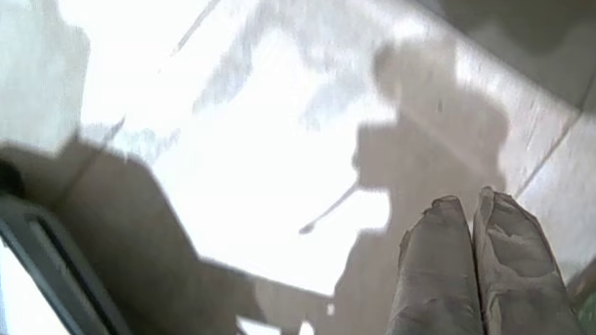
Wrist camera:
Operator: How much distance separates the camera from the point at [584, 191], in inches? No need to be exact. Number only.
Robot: 23
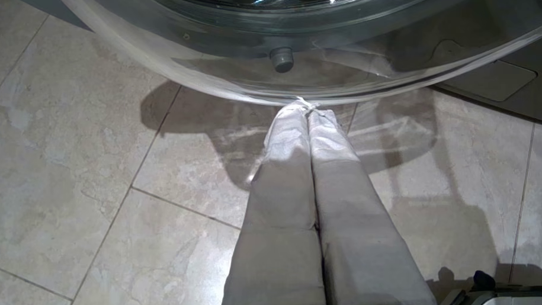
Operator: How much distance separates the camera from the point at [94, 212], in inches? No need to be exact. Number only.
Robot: 27
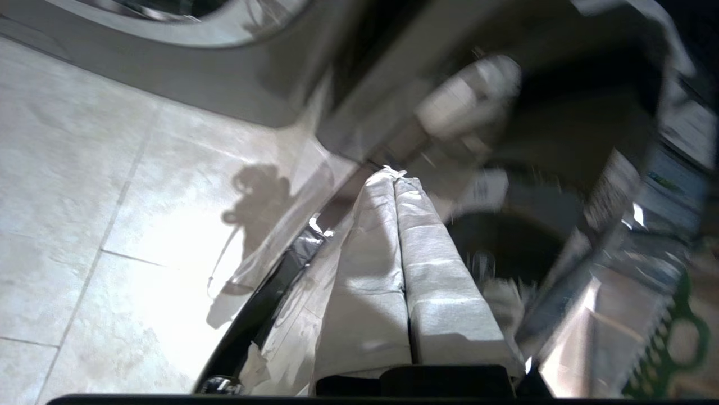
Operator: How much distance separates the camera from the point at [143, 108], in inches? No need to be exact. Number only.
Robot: 33
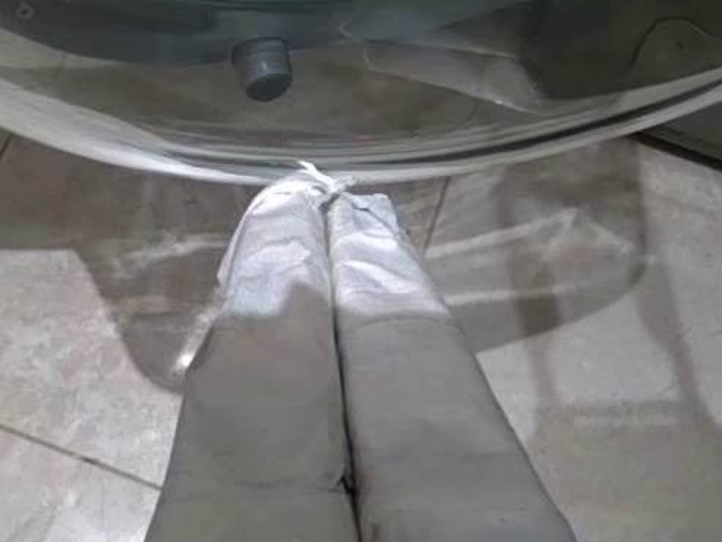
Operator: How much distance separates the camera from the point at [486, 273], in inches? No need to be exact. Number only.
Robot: 29
